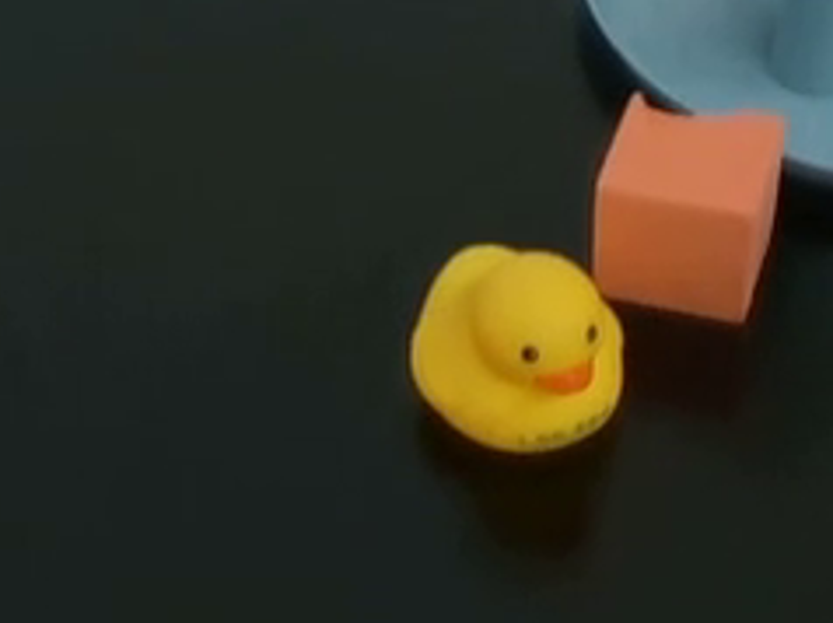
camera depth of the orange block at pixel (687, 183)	49.0 cm
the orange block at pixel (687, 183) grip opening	4.0 cm
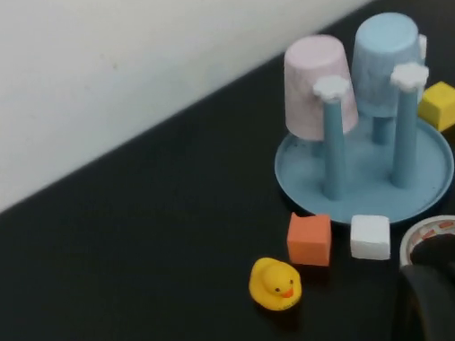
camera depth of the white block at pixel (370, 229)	51.9 cm
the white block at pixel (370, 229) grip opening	3.5 cm
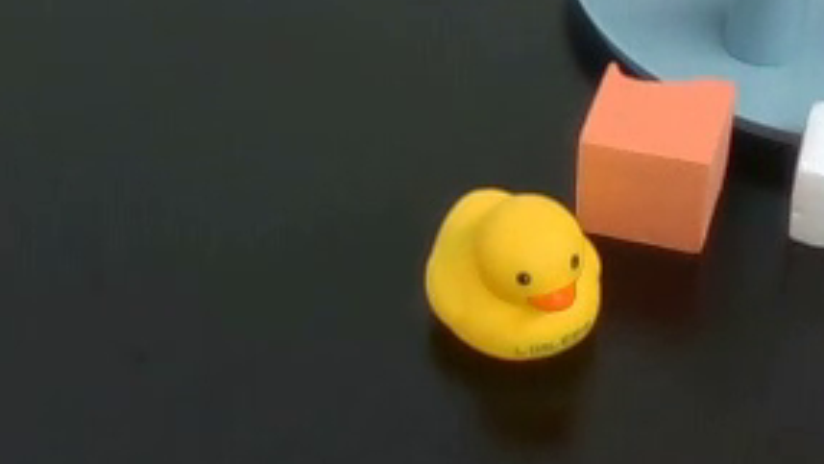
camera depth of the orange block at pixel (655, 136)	48.9 cm
